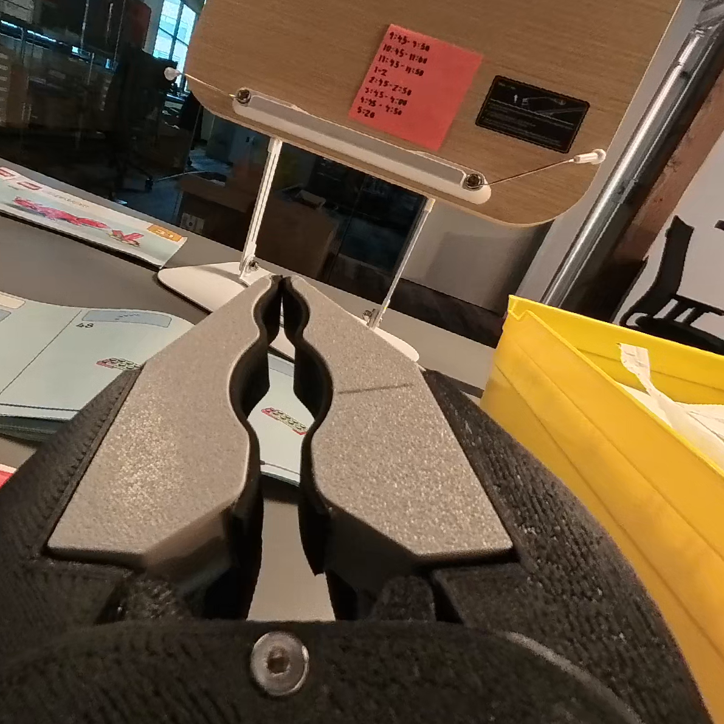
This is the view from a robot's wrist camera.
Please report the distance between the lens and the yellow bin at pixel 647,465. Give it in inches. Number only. 9.3
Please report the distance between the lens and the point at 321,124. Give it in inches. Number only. 14.4
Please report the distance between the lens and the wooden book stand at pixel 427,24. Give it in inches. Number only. 14.6
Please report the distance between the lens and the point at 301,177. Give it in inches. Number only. 147.8
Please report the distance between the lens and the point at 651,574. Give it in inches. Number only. 8.9
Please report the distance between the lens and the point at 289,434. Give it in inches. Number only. 10.7
